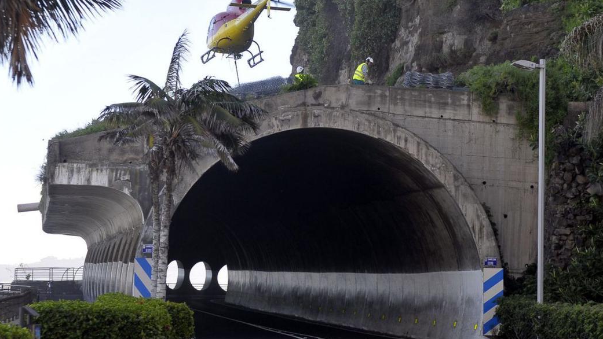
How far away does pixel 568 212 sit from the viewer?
26804 mm

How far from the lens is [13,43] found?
11.9 m

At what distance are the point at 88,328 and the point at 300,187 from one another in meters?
23.8

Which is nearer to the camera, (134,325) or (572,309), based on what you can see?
(134,325)

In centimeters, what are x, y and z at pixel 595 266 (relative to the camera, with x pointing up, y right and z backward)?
(-282, 849, -2512)

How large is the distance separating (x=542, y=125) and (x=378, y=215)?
390 inches

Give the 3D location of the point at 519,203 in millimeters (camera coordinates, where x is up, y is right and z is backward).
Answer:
(-1128, 7149, -28508)

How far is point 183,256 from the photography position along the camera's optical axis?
69024 mm

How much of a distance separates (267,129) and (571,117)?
10.1 meters

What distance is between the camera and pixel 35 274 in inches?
2936

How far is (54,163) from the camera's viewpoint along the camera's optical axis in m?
26.9

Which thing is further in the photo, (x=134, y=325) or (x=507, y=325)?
(x=507, y=325)

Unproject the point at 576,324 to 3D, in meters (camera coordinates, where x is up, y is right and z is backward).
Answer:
(-3.67, 6.49, -20.53)

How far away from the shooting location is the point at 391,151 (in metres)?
27.6

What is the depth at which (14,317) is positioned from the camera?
16352mm

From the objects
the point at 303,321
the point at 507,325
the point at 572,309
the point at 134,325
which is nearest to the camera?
the point at 134,325

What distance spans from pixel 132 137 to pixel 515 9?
74.0 ft

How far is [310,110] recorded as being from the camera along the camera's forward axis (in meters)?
27.1

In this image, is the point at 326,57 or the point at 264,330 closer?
the point at 264,330

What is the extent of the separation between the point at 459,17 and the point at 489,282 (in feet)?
75.3

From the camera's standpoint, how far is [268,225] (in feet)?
148

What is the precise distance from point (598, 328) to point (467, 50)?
2744 cm

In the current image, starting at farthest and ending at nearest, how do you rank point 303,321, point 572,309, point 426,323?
point 303,321 > point 426,323 > point 572,309
